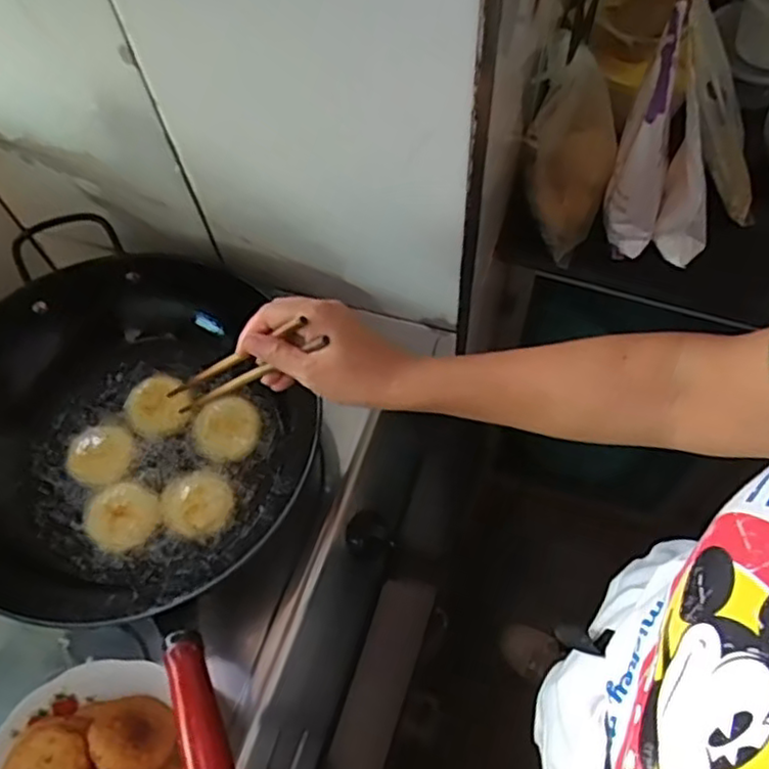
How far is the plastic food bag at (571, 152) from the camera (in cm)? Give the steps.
Endpoints: (577, 48), (568, 256)
Actual size ≈ 20.9 cm
Size in the image = √((577 − 568)² + (256 − 48)²) = 208 px
Focal length ≈ 690 px
Depth = focal length × actual size / size in the image = 690 × 20.9 / 208 = 69.3 cm
